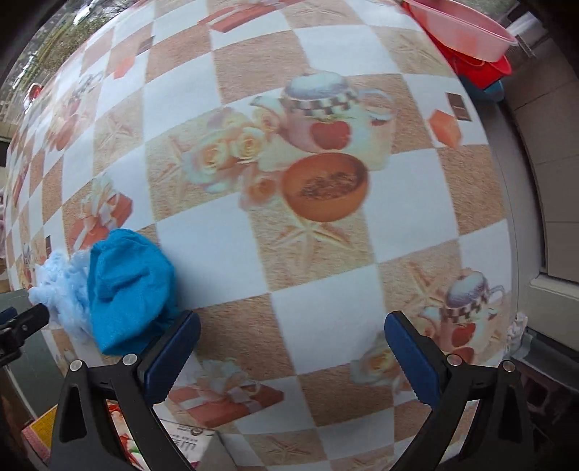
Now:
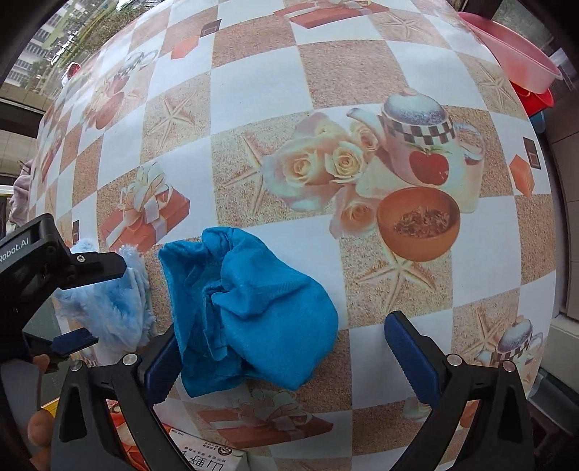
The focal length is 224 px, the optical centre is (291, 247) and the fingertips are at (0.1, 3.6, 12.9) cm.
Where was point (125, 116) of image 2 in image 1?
[79, 136]
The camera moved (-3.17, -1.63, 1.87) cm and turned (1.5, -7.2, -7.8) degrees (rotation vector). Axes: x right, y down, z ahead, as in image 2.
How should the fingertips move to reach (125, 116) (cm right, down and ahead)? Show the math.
In image 1: (79, 136)
Lens distortion: too large to triangulate
Estimated depth ≈ 16.0 cm
Right of the camera ≈ -18.0 cm
Down from the camera ≈ -14.2 cm
Offset = (right, down, depth) - fingertips = (-18.0, -14.2, 16.0) - (0.1, 3.6, 12.9) = (-18.1, -17.8, 3.1) cm
Between the fingers? no
